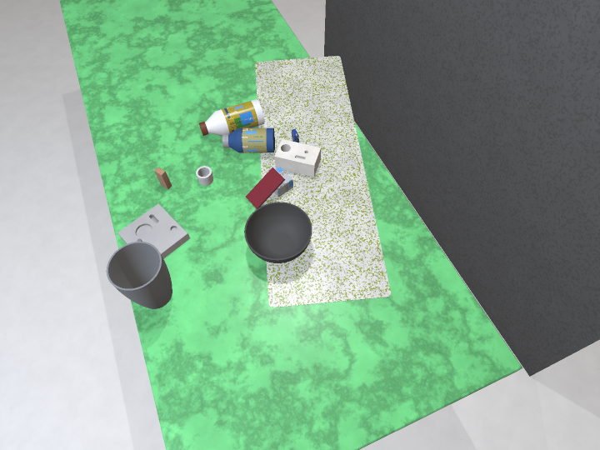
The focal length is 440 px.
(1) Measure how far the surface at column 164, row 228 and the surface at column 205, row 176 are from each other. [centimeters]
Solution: 16 centimetres.
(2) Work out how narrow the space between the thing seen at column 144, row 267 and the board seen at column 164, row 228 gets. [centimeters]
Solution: 2 centimetres.
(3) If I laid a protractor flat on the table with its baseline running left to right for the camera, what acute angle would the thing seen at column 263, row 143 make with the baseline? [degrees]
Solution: 0°.
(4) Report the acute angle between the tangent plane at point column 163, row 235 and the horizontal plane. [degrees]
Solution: 0°.
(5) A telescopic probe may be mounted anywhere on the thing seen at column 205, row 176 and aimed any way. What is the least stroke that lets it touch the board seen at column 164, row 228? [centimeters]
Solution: 10 centimetres.
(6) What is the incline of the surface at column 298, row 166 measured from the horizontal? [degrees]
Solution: 89°.
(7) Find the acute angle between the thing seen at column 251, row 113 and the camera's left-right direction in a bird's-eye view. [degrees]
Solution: 22°.
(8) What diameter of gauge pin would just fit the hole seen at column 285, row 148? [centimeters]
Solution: 2 centimetres.
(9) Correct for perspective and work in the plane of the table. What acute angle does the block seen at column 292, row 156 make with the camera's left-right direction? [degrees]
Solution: 17°.
